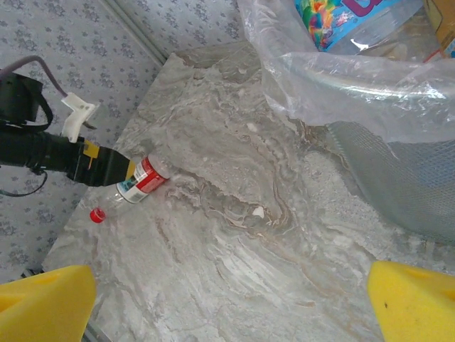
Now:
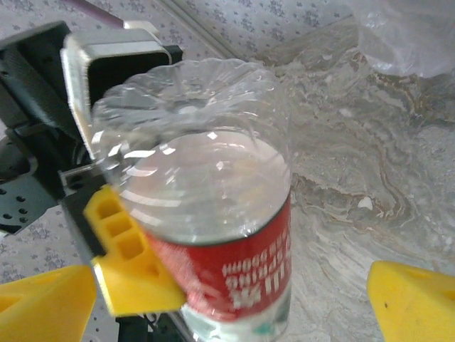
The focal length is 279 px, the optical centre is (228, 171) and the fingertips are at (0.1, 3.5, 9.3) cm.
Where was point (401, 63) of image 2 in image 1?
[291, 108]
